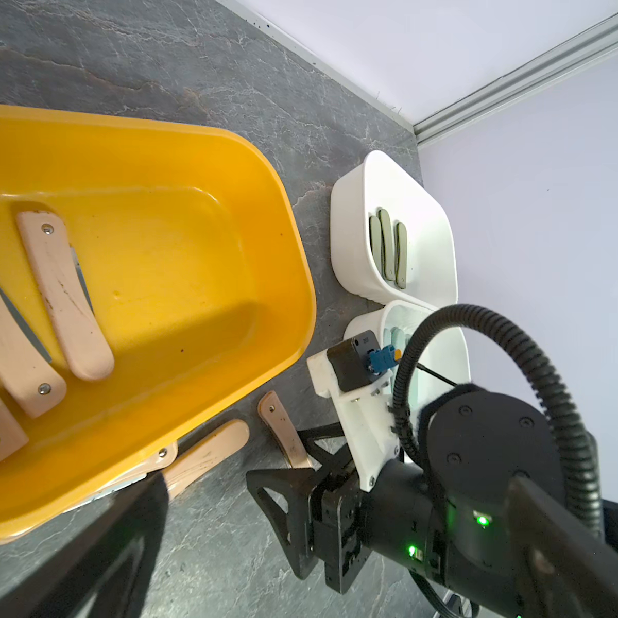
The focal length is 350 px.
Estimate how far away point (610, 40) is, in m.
0.528
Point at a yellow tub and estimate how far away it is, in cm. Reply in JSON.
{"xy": [171, 202], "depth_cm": 27.5}
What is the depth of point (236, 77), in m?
0.350
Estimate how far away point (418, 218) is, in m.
0.543
